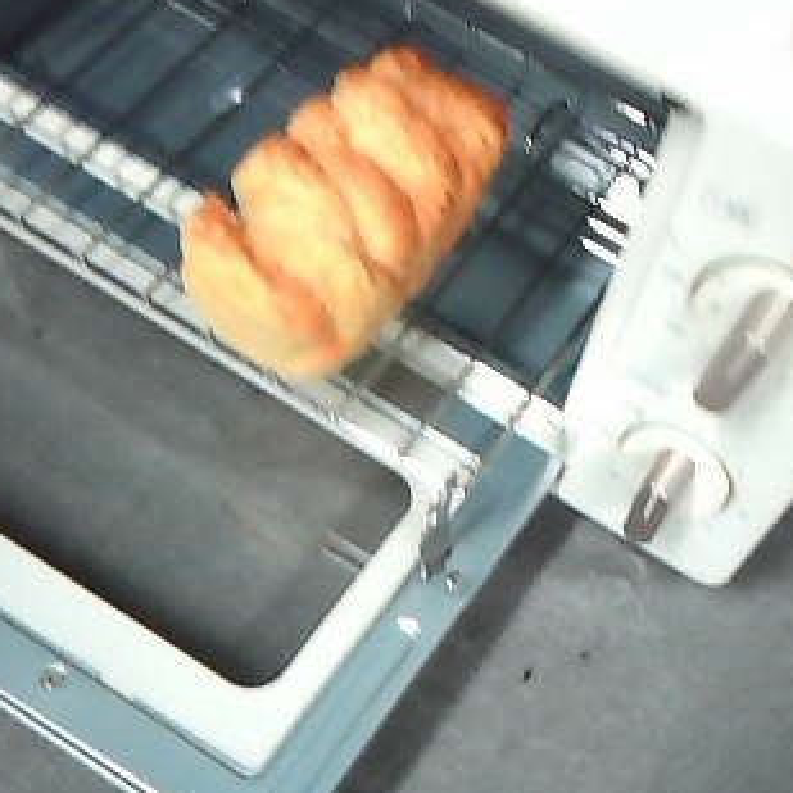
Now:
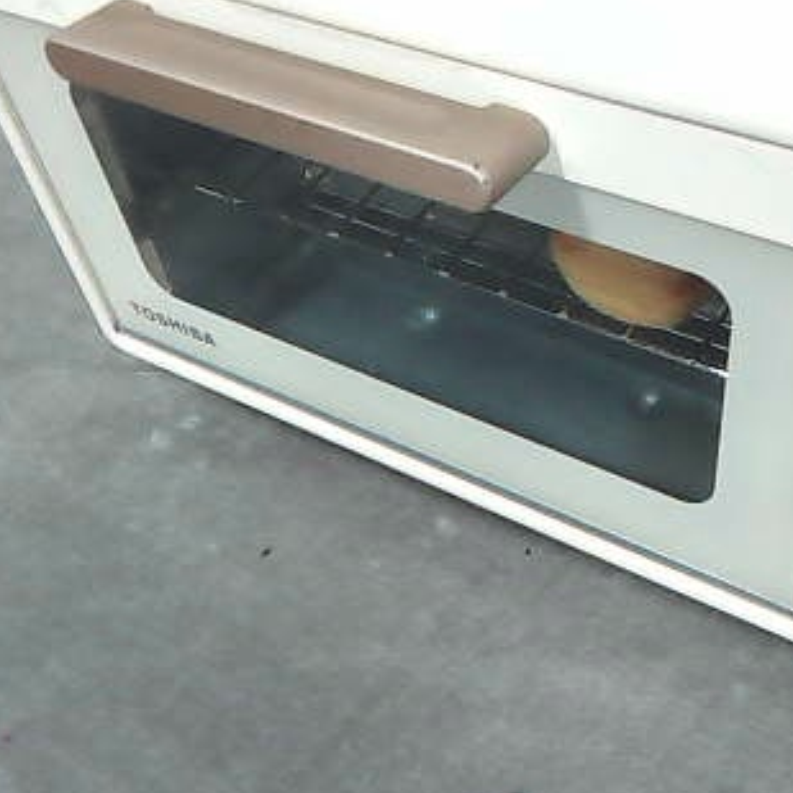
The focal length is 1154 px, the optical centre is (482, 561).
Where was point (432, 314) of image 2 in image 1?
[240, 102]
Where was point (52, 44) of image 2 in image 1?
out of view
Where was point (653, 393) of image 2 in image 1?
hidden
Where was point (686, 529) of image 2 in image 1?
[470, 379]
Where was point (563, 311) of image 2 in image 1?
hidden
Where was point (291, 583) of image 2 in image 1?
[70, 374]
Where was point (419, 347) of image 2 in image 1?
[223, 137]
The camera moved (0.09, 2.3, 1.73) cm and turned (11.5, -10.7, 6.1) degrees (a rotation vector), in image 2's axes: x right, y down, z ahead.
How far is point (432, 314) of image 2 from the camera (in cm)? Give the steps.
Match in image 1: (240, 102)
Lens distortion: small
With the camera's turn undone = (240, 102) rotated by (-11.5, 10.7, -6.1) degrees = (434, 376)
Shift in y = 376 − 314 = 62 px
Pixels from centre = 376 − 561 = -185 px
Depth = (focal length × move down − pixels from centre × move ahead) / shift = (1154 × 2.3 − (-185) × 1.73) / 62 = (2654.2 − (-320.05)) / 62 = 2974.25 / 62 = 48.0 cm
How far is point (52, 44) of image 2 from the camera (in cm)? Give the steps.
Match in image 1: out of view, so can't triangulate
Estimated depth ≈ 31.0 cm
